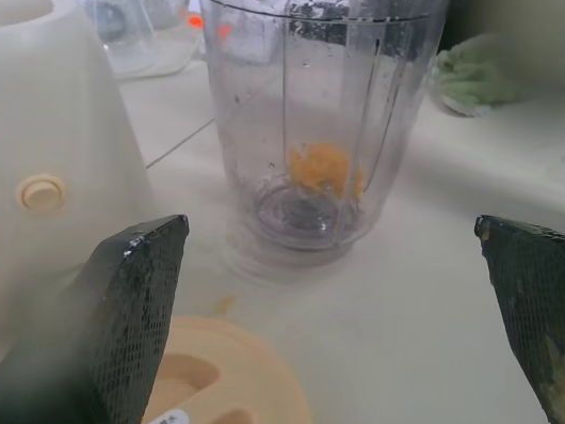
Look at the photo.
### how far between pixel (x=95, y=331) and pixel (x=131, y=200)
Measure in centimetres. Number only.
20.3

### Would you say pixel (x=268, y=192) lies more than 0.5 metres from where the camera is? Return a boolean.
false

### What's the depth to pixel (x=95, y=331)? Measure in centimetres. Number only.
5.7

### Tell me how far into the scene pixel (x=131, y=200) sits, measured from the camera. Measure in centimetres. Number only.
24.9

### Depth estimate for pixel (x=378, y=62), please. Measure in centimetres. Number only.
17.4

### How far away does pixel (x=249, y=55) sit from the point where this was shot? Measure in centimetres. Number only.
17.9

